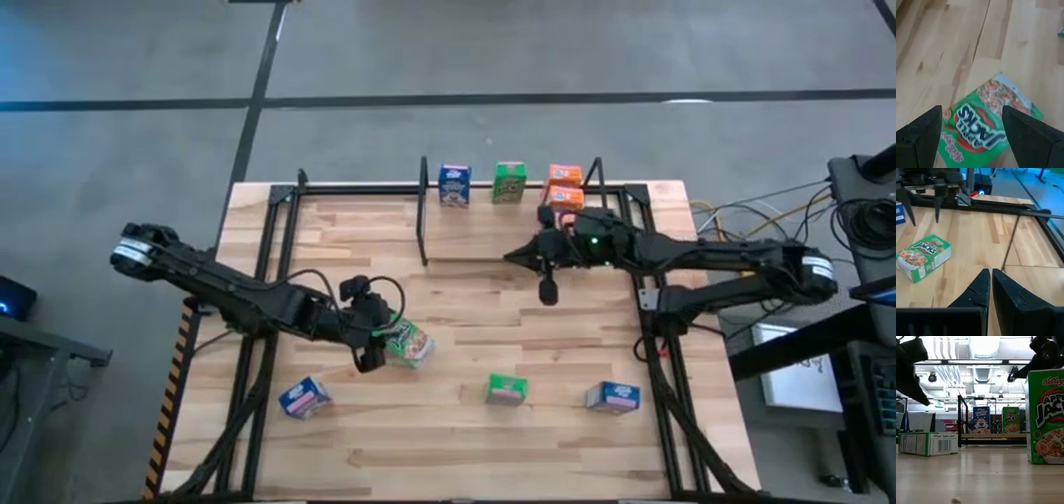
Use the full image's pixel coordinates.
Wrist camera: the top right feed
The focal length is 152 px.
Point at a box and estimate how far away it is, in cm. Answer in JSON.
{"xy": [991, 116], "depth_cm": 16.9}
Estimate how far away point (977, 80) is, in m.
0.238
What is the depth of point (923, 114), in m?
0.088
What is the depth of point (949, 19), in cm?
29.8
